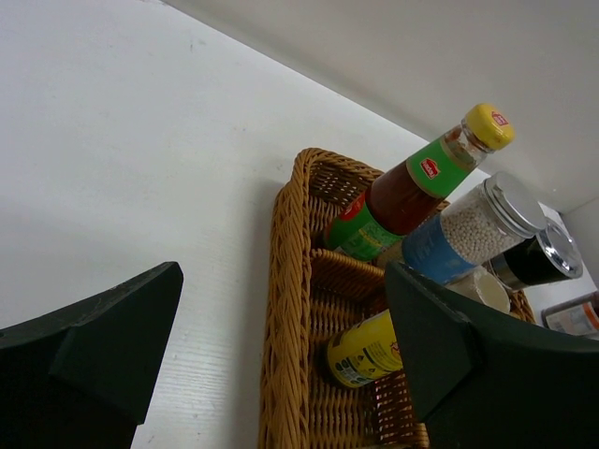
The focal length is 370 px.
Does the TCP fall short of the sauce bottle near (400,200) after 6 cm along its heading?
(A) No (B) Yes
=> B
What side-to-side motion aligns the claw with the tray near (323,292)?
(A) 3.3 cm to the left (B) 3.3 cm to the right
=> B
how far in front of the tool tip is the silver-lidded jar near (547,257), along the approach
(A) 9.9 cm (B) 17.5 cm (C) 31.0 cm (D) 54.8 cm
=> A
camera to the tray near (323,292) distance pls
(A) 86.9 cm (B) 53.9 cm (C) 33.4 cm (D) 140.3 cm
=> C
Horizontal alignment with the yellow-labelled bottle near (360,354) requires moving which way, left or right?
(A) right (B) left
=> A
Robot, how far forward along the gripper's pointing direction is the yellow-labelled bottle near (360,354) from your fingertips? Give it in centimeters.
=> 1.2 cm
